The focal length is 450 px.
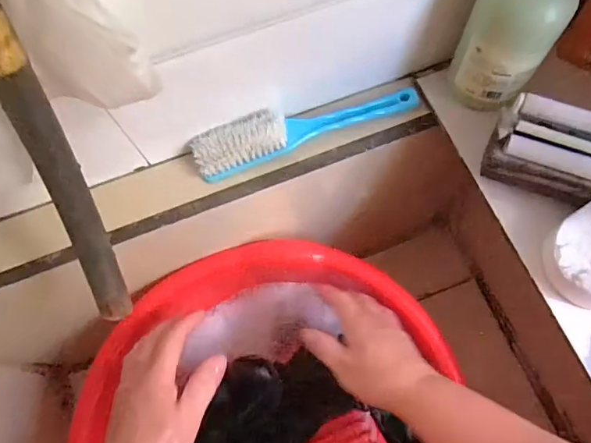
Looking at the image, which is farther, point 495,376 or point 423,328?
point 495,376

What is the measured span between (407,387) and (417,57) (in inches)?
11.89

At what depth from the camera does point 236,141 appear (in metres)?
0.417

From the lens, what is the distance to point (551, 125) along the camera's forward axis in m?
0.352

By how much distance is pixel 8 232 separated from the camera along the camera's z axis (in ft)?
1.614

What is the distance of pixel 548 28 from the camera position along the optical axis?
33.9 centimetres

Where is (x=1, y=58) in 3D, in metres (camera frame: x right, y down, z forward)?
(-0.135, -0.075, 0.210)

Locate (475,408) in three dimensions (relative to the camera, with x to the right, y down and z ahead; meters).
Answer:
(0.128, 0.133, 0.316)

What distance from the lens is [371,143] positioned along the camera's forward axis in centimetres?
45.4

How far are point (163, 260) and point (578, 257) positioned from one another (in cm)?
40.6

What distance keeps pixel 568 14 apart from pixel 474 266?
0.374m

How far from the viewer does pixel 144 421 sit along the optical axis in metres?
0.354

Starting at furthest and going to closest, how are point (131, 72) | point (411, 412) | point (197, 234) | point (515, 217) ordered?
point (197, 234)
point (515, 217)
point (411, 412)
point (131, 72)

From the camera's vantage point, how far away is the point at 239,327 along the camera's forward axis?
1.798 ft

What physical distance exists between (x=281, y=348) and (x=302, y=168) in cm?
22.1

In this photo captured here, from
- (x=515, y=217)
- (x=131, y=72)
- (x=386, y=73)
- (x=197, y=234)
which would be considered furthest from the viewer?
(x=197, y=234)

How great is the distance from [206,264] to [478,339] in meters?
0.397

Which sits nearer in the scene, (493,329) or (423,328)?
(423,328)

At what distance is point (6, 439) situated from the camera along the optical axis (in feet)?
1.577

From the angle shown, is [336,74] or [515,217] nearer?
[515,217]

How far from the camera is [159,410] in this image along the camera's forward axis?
36.2cm

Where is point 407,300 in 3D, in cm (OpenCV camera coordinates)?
(12.0, 8.4, 47.4)

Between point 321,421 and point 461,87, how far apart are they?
357mm
